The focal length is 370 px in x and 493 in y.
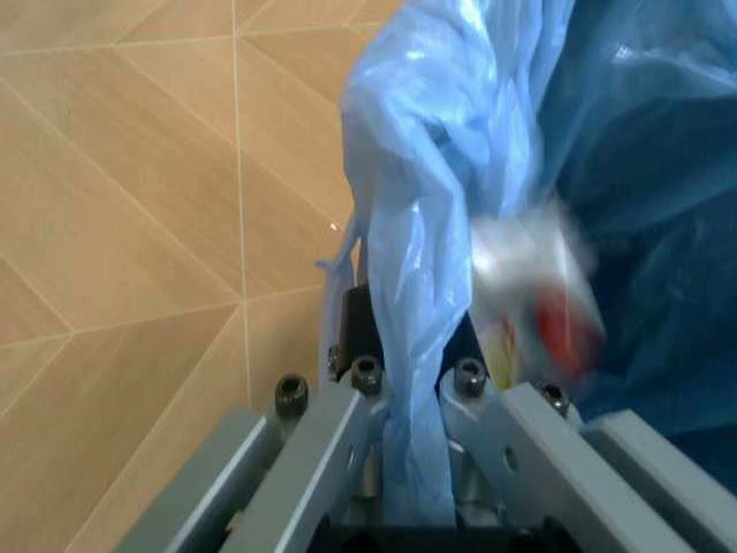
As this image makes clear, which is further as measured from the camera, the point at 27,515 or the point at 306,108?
the point at 306,108

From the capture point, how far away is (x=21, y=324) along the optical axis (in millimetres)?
451

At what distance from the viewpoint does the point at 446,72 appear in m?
0.089

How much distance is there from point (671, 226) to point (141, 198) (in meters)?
0.585

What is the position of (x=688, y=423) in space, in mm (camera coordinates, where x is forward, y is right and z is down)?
(196, 170, 57)

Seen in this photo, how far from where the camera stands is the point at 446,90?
8.9cm

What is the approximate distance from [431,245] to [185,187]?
538 mm

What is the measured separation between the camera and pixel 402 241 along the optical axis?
0.086 m

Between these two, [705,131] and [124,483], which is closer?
[705,131]

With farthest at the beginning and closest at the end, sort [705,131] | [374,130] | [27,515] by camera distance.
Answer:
[27,515]
[705,131]
[374,130]

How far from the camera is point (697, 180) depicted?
163mm

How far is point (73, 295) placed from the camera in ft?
1.536

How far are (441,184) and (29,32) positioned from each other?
84.7 cm

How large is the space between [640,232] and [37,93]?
785 millimetres

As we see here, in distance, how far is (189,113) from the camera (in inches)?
23.11

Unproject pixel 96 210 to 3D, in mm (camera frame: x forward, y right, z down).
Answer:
(513, -376, -73)

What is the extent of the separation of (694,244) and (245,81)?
617 mm

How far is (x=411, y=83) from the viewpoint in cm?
8.4

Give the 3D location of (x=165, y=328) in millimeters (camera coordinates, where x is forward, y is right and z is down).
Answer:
(463, -251, 46)

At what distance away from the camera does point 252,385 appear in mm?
447

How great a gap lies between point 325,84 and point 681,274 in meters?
0.557

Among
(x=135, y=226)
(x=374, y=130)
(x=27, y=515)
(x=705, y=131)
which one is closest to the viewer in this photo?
(x=374, y=130)
